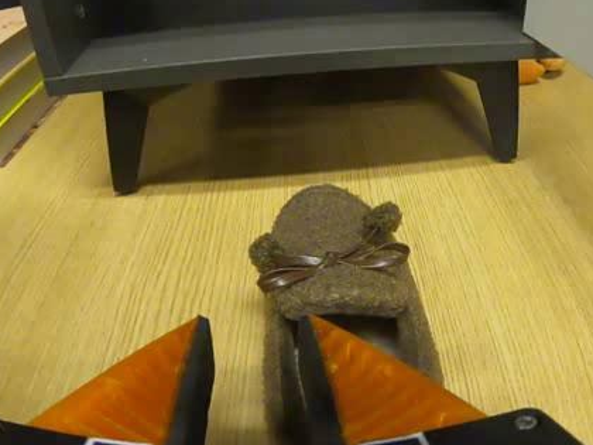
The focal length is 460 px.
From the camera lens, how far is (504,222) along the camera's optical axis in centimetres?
18.8

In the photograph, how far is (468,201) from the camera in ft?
0.657

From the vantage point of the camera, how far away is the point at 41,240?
189 millimetres

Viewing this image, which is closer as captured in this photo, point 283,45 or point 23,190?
point 283,45

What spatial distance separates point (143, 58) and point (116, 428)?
0.148 meters

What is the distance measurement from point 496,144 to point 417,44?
0.088 metres

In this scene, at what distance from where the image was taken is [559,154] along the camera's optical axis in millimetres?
220

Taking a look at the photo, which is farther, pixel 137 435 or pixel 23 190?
pixel 23 190

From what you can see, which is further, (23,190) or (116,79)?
(23,190)

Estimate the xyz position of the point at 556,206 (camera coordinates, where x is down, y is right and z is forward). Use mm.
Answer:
(-2, 121, 192)

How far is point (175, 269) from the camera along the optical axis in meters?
0.178

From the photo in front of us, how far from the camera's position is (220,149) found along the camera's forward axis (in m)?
0.240

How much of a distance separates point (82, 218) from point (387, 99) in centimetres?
19.2

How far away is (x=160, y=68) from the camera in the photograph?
15.5 cm

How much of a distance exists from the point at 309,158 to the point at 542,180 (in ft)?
0.390

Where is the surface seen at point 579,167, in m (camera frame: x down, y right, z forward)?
(-0.025, 0.150, 0.211)

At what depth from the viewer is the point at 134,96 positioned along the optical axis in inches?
7.37
